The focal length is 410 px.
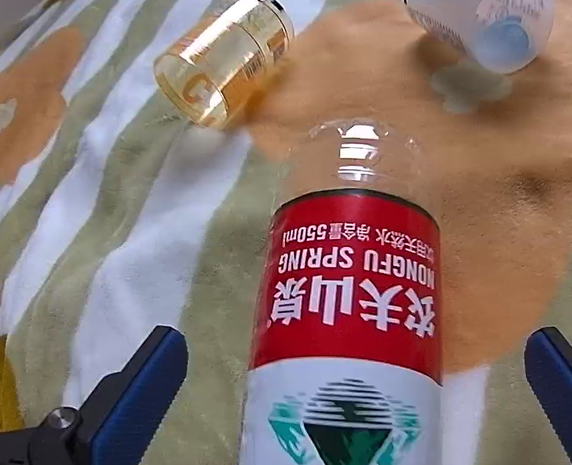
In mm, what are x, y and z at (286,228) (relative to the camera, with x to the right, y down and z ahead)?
(0, -1, 121)

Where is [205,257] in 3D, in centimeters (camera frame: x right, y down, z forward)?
(-4.0, 1.3, 19.8)

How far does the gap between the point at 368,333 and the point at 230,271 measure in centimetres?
10.4

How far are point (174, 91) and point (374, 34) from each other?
0.14 metres

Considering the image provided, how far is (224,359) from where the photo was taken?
17.0 centimetres

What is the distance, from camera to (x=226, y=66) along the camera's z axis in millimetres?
222

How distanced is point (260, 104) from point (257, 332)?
0.561ft

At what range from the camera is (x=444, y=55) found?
20.8 centimetres

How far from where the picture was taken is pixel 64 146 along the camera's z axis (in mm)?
350

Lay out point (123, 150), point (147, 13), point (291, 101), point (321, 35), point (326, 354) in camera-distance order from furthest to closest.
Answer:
point (147, 13) → point (123, 150) → point (321, 35) → point (291, 101) → point (326, 354)

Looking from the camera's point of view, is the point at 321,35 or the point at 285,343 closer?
the point at 285,343

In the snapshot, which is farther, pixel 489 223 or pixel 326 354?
pixel 489 223

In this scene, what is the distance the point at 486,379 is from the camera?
0.12 meters

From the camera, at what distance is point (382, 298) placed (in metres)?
0.10

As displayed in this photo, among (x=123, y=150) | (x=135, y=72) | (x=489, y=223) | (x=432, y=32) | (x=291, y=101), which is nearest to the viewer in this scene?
(x=489, y=223)

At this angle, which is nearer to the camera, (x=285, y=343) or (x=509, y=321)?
(x=285, y=343)

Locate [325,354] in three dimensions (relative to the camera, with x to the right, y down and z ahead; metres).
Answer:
(0.009, 0.030, 0.096)

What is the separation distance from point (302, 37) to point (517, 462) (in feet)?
0.94

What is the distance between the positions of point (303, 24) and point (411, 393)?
0.28 meters

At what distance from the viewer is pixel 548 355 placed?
3.23 inches

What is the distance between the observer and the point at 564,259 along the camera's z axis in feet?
0.41

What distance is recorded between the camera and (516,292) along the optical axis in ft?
0.43

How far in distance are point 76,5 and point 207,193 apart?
534 millimetres
